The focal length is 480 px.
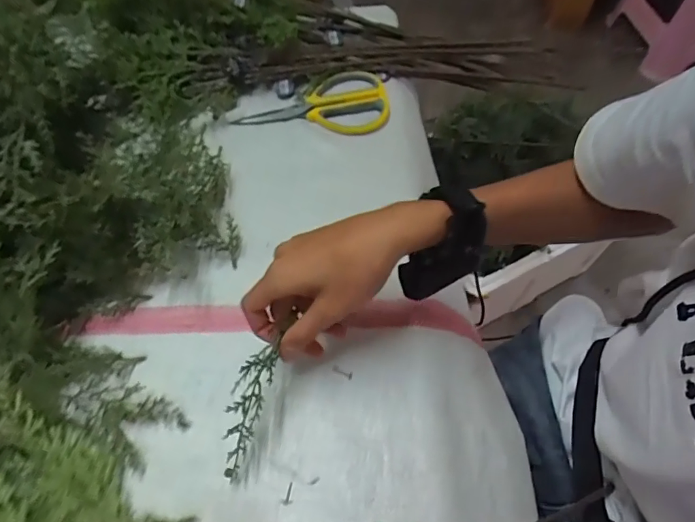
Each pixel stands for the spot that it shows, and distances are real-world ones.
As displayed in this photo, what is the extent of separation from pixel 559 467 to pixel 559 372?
0.094 metres

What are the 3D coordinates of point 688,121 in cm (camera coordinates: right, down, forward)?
(18.9, -7.7, 26.8)

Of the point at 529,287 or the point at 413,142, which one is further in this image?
the point at 529,287

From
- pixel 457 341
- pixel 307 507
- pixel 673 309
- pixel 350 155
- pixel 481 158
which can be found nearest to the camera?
pixel 673 309

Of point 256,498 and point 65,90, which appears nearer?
point 256,498

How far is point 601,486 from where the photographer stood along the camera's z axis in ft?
1.469

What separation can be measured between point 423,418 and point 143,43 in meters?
0.558

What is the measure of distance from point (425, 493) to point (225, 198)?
1.186ft

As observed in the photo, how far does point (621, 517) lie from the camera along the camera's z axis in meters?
0.440

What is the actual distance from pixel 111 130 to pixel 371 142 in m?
0.297

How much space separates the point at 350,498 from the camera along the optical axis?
381 millimetres

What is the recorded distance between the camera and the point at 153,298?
18.76 inches

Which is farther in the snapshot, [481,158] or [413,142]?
[481,158]

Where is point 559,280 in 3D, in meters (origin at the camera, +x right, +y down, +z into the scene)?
(0.536, 0.049, 1.215)

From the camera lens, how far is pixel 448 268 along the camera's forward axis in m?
0.392

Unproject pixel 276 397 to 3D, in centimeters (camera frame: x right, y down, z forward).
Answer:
(-6.3, 12.1, 42.7)

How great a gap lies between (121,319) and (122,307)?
0.012 metres

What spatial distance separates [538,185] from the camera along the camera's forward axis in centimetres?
39.4

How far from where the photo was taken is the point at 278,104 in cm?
60.3

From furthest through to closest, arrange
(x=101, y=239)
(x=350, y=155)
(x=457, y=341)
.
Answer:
(x=350, y=155) > (x=457, y=341) > (x=101, y=239)

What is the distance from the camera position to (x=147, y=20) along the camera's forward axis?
59.5 cm

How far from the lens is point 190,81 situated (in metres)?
0.602

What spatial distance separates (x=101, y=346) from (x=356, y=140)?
13.90 inches
